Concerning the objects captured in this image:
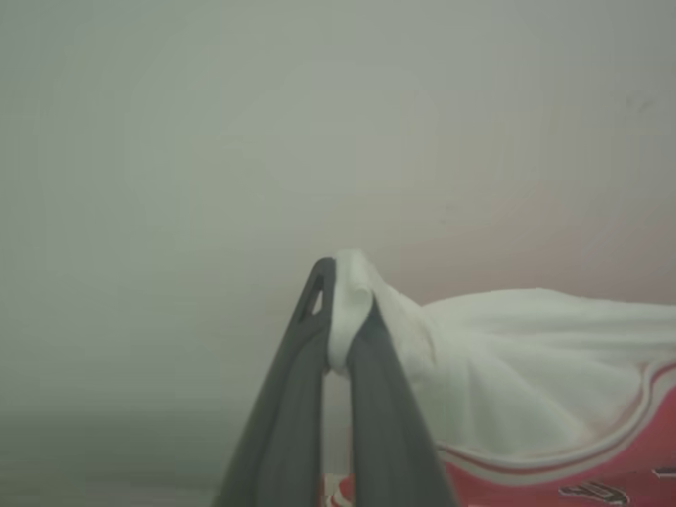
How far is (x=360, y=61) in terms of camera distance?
223 mm

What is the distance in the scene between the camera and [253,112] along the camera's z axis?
0.24 meters

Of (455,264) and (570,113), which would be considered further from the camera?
(455,264)

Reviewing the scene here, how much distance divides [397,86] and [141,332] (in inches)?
12.57

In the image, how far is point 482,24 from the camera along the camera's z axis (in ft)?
0.69

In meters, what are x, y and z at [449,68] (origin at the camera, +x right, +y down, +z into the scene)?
(0.074, -0.123, 0.221)

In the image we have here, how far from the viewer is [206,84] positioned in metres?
0.24

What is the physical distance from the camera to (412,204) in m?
0.26

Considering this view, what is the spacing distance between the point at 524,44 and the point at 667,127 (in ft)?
0.41

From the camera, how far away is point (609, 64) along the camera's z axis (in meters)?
0.21

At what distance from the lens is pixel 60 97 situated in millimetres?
248

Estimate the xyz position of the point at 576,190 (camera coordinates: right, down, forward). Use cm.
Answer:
(18.0, -4.8, 24.9)

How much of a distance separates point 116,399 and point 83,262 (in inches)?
6.75

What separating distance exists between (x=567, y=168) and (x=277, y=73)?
218mm

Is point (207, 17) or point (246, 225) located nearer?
point (207, 17)

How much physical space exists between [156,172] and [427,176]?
205mm

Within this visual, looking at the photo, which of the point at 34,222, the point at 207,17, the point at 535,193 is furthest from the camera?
the point at 34,222

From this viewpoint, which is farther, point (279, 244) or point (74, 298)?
point (74, 298)

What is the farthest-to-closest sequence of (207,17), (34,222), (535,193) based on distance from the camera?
(34,222)
(535,193)
(207,17)

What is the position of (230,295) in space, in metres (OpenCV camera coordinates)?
(-0.095, 0.037, 0.314)

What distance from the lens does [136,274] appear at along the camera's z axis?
31.3cm

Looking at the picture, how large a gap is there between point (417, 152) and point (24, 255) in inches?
13.93

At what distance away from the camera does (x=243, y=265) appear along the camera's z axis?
300mm
